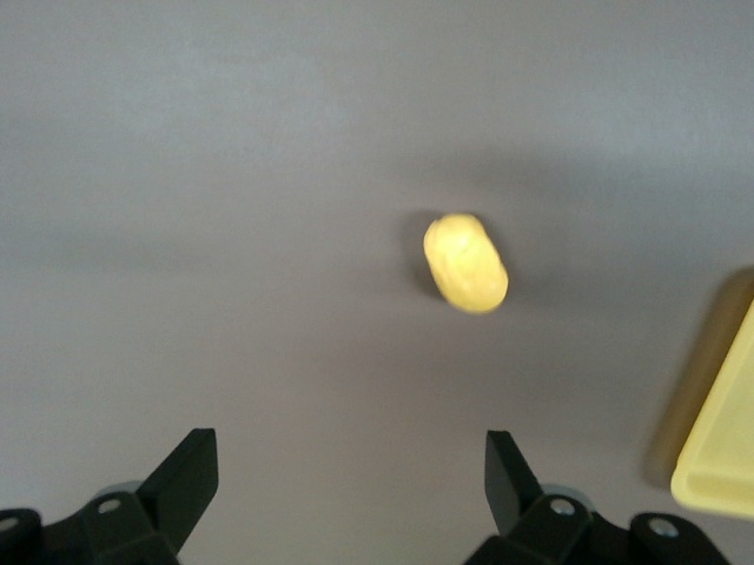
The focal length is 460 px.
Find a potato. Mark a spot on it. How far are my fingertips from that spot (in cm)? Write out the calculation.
Where the fingertips would meet: pixel (352, 460), depth ≈ 16.4 cm
Potato: pixel (468, 260), depth ≈ 34.9 cm
Forward = object depth - fingertip depth = 34.9 - 16.4 = 18.5 cm
Right of the fingertips ≈ 7.7 cm
Down from the fingertips ≈ -8.3 cm
Distance = √(forward² + right² + down²) = √(18.5² + 7.7² + (-8.3)²) = 21.7 cm
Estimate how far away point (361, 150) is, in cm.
38.8
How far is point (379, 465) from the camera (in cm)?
48.1
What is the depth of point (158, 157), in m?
0.397
